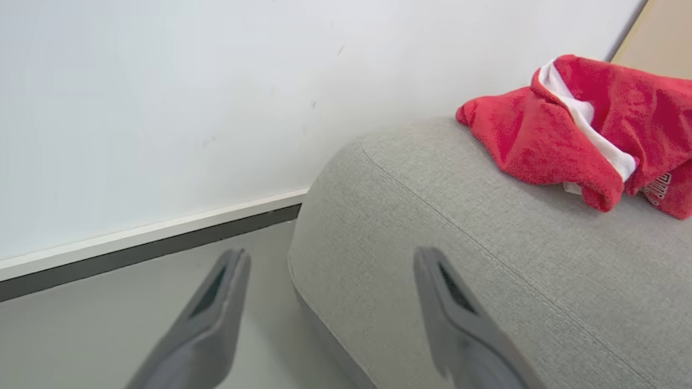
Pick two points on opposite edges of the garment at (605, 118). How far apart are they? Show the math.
Real size ≈ 13.4 cm
Opposite edges: (587, 204), (617, 65)
Size in pixels = sqrt((617 - 587)^2 + (204 - 65)^2) = 142 px
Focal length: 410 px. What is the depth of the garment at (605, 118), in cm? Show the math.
Distance = focal length * real size / size in pixels = 410 * 13.4 / 142 = 38.7 cm
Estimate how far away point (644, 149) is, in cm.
37.8
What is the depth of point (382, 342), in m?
0.461
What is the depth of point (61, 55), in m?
0.439
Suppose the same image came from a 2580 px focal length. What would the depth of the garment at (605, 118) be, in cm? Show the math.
Distance = focal length * real size / size in pixels = 2580 * 13.4 / 142 = 243.5 cm
